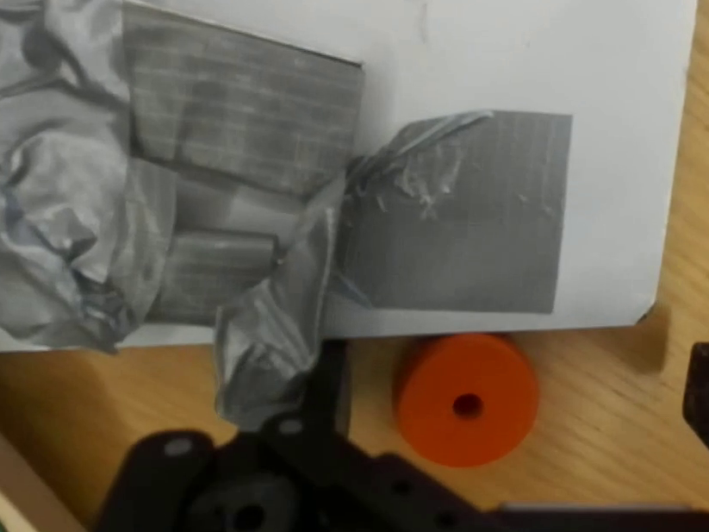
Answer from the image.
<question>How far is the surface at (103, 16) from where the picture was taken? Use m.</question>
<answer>Around 0.12 metres</answer>
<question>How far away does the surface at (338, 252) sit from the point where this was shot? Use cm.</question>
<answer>Around 14 centimetres</answer>
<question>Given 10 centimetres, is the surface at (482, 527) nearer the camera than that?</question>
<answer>Yes</answer>
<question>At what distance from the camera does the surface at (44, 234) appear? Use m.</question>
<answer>Around 0.12 metres</answer>
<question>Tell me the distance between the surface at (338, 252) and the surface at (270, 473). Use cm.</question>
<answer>Around 5 centimetres</answer>
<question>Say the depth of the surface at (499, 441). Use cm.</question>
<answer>Around 15 centimetres</answer>
